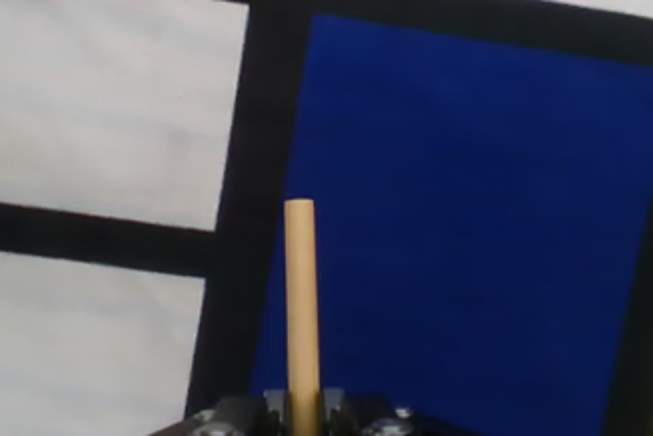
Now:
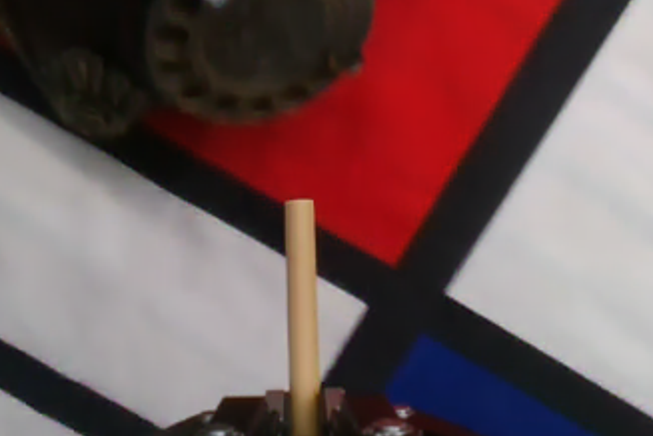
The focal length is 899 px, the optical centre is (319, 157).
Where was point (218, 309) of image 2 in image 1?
[94, 69]
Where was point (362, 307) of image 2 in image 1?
[244, 10]
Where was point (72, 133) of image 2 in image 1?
out of view
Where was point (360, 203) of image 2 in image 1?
out of view
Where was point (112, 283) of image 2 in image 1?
out of view
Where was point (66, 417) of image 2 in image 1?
out of view
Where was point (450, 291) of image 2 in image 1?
out of view
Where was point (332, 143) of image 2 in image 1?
out of view
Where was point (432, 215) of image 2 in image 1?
out of view
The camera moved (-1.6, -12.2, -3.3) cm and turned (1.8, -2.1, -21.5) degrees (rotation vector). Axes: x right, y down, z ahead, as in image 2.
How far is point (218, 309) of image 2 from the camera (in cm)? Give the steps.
Match in image 1: (94, 69)
Lens distortion: small
Without the rotation = (94, 69) rotated by (-1.8, 2.1, 21.5) degrees = (171, 28)
Shift in y = 28 - 309 = -281 px
Pixels from centre = 28 - 157 = -129 px
Depth = (focal length * move down - pixels from centre * move ahead) / shift = (899 * (-12.2) - (-129) * (-3.3)) / (-281) = (-10967.8 - 425.7) / (-281) = -11393.5 / (-281) = 40.5 cm
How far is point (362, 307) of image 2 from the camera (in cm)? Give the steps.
Match in image 1: (244, 10)
Lens distortion: small
Without the rotation = (244, 10) rotated by (-1.8, 2.1, 21.5) degrees = (330, 27)
Shift in y = 27 - 307 = -280 px
Pixels from centre = 27 - 157 = -130 px
Depth = (focal length * move down - pixels from centre * move ahead) / shift = (899 * (-12.2) - (-130) * (-3.3)) / (-280) = (-10967.8 - 429) / (-280) = -11396.8 / (-280) = 40.7 cm
